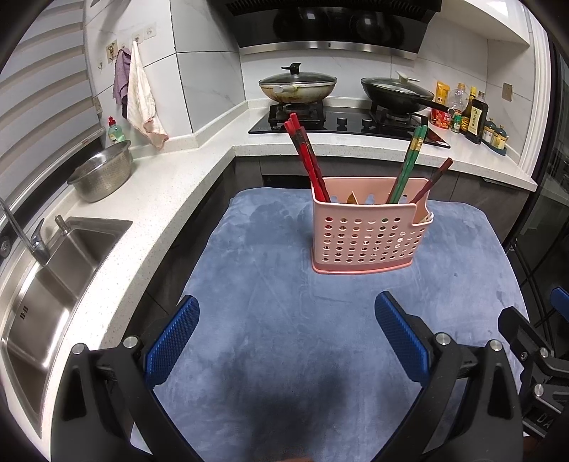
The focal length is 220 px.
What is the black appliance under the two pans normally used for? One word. Cooking
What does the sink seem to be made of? Stainless steel
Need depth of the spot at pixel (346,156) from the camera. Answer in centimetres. 62.6 cm
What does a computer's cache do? It keeps frequently used data close at hand so it can be accessed faster.
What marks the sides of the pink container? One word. Holes
